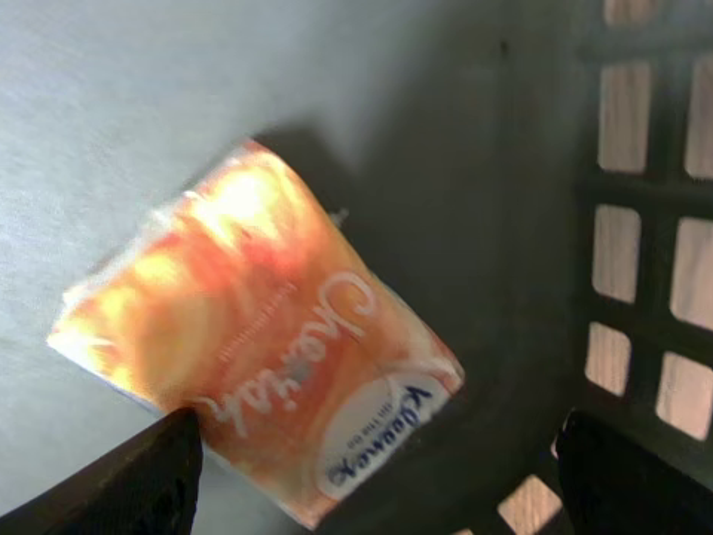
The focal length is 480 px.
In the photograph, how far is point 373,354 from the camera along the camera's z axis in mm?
106

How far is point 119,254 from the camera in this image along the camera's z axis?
106 millimetres

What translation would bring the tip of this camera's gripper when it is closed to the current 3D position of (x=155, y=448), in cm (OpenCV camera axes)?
(-3.7, -0.3, -1.3)

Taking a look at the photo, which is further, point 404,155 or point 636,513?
point 404,155

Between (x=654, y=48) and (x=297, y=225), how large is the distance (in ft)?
0.305

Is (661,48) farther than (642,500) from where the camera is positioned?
Yes

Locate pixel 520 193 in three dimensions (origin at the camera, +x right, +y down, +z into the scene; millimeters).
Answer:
(46, -20, 132)

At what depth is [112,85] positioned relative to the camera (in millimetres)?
97

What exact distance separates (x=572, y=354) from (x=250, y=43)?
0.410 feet

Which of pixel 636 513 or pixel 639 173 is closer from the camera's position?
pixel 636 513

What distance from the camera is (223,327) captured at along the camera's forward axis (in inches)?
3.72

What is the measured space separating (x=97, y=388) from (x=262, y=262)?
53 mm

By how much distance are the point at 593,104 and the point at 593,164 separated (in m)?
0.015

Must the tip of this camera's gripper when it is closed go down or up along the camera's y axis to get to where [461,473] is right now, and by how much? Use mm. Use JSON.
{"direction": "down", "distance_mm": 31}

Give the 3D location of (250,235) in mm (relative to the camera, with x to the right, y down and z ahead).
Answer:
(-20, -6, 94)

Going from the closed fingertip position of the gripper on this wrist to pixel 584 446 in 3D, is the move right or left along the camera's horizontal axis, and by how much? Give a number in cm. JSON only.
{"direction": "right", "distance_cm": 3.6}

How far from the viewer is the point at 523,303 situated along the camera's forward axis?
0.143 meters

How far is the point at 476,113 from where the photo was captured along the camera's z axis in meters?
0.123

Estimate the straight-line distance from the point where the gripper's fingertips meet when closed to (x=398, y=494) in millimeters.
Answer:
62

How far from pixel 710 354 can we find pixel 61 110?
0.152 m

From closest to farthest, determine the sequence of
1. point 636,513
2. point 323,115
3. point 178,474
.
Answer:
point 636,513 < point 178,474 < point 323,115

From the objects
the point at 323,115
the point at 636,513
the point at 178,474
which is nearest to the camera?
the point at 636,513

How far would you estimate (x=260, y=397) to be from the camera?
0.099 m

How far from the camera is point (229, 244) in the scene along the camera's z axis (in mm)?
93

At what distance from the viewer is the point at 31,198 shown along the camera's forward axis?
9.8cm

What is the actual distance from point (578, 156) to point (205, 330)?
106 millimetres

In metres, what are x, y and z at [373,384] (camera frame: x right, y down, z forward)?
(0.004, 0.026, 0.107)
